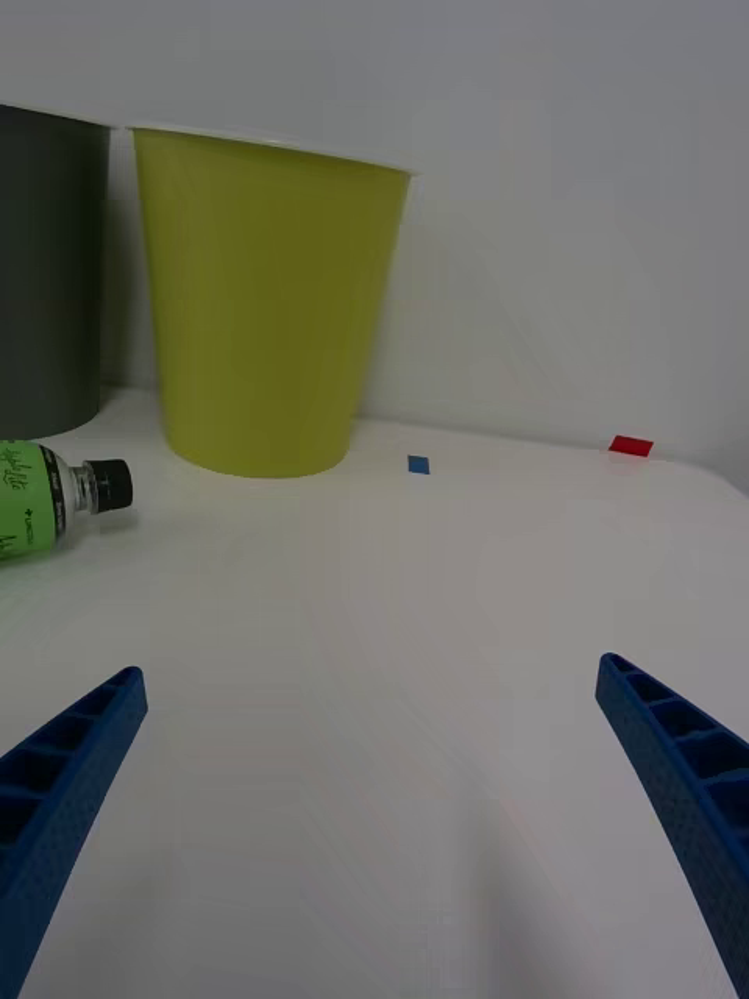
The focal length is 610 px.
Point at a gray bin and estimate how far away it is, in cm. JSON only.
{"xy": [47, 281], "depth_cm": 43.7}
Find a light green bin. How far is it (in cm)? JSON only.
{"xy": [264, 297], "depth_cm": 40.6}
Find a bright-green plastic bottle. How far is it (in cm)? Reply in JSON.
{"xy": [47, 495], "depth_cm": 32.5}
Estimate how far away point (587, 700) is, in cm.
31.4
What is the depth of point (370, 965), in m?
0.19
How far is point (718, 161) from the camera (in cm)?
52.7
